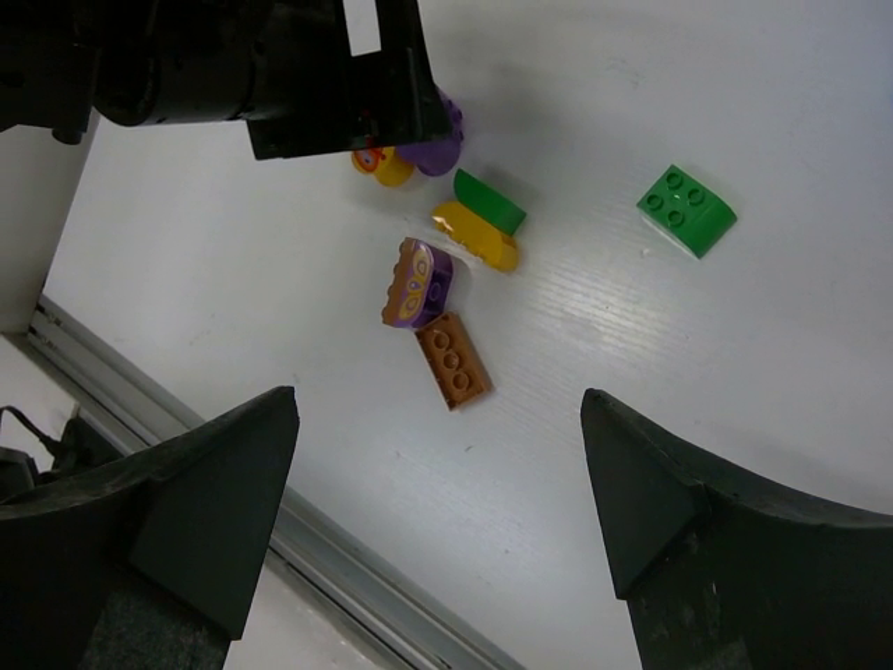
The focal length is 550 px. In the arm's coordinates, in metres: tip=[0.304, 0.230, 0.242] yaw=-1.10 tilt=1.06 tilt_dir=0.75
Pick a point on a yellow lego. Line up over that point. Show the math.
Yellow lego: at (469, 231)
Spot straight below the gripper: (607, 400)
Error right in the picture ≈ -0.079 m
Error up in the picture ≈ 0.112 m
Picture right, in the arm's axes = (cos(yaw), sin(yaw)) = (cos(-1.10), sin(-1.10)) = (0.454, -0.891)
Picture up, in the arm's axes = (-sin(yaw), cos(yaw)) = (0.891, 0.454)
Move = error right × picture right + error up × picture up = -0.079 × (0.454, -0.891) + 0.112 × (0.891, 0.454) = (0.064, 0.121) m
Goal = tip + move = (0.304, 0.230) + (0.064, 0.121) = (0.368, 0.351) m
Distance to move = √(0.064² + 0.121²) = 0.137 m
Lined up before the move (within 0.02 m)? 0.137 ≥ 0.02, so no
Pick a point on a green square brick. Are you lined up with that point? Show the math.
Green square brick: at (677, 203)
Spot straight below the gripper: (607, 400)
Error right in the picture ≈ 0.050 m
Error up in the picture ≈ 0.115 m
Picture right, in the arm's axes = (cos(yaw), sin(yaw)) = (cos(-1.10), sin(-1.10)) = (0.454, -0.891)
Picture up, in the arm's axes = (-sin(yaw), cos(yaw)) = (0.891, 0.454)
Move = error right × picture right + error up × picture up = 0.050 × (0.454, -0.891) + 0.115 × (0.891, 0.454) = (0.125, 0.008) m
Goal = tip + move = (0.304, 0.230) + (0.125, 0.008) = (0.429, 0.238) m
Distance to move = √(0.125² + 0.008²) = 0.125 m
Lined up (within 0.02 m)? 0.125 ≥ 0.02, so no
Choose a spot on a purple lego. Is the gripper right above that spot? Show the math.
Purple lego: at (423, 271)
Spot straight below the gripper: (607, 400)
Error right in the picture ≈ -0.113 m
Error up in the picture ≈ 0.088 m
Picture right, in the arm's axes = (cos(yaw), sin(yaw)) = (cos(-1.10), sin(-1.10)) = (0.454, -0.891)
Picture up, in the arm's axes = (-sin(yaw), cos(yaw)) = (0.891, 0.454)
Move = error right × picture right + error up × picture up = -0.113 × (0.454, -0.891) + 0.088 × (0.891, 0.454) = (0.027, 0.141) m
Goal = tip + move = (0.304, 0.230) + (0.027, 0.141) = (0.331, 0.371) m
Distance to move = √(0.027² + 0.141²) = 0.144 m
Lined up (within 0.02 m)? 0.144 ≥ 0.02, so no
